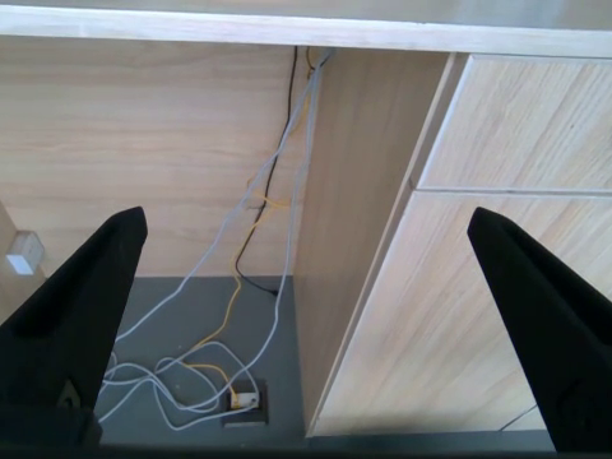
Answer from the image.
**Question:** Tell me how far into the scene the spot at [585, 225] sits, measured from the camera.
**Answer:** 0.464 meters

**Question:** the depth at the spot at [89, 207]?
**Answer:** 1.025 meters

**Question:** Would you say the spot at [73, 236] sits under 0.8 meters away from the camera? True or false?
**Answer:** False

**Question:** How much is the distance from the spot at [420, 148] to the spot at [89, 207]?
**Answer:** 0.892 meters

